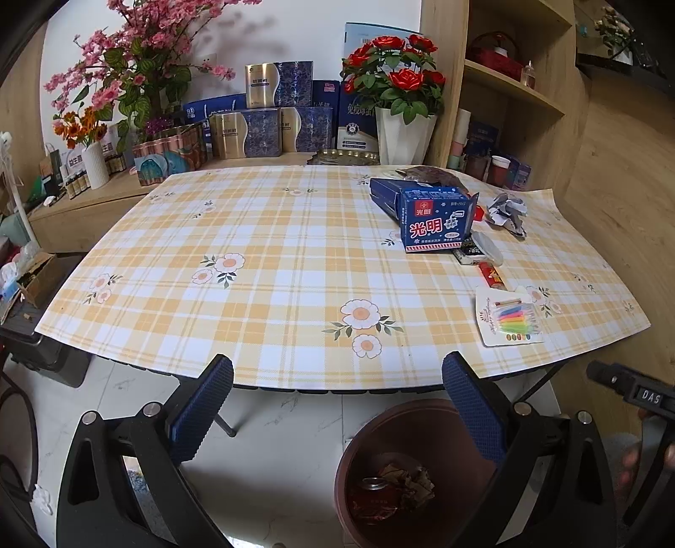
(1) What's the depth to the small red wrapper at (490,273)? Answer in a sentence.
Solution: The small red wrapper at (490,273) appears at a camera distance of 0.308 meters.
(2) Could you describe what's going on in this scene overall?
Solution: A robot's or hand-held gripper's two dark jaws reach toward a covered table with a few packages and some litter on its right side. Behind it are gift-style boxes and colourful flowers, with wooden shelves to the right. A round bin with some rubbish inside stands on the pale tiled floor in front.
(3) What distance separates pixel (258,288) from the camera? Answer in a sentence.
Solution: The z-distance from the camera to pixel (258,288) is 0.276 meters.
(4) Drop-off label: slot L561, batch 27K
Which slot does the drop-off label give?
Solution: Slot L561
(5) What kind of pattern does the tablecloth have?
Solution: It has a yellow and white checked pattern with flowers on it.
(6) how about the brown trash bin at (439,426), is it farther than 0.2 meters from the camera
Reply YES or NO.
Solution: YES
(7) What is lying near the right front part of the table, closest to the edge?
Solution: It is a small white card pack with a row of rainbow-coloured sticks, possibly candles or pens.
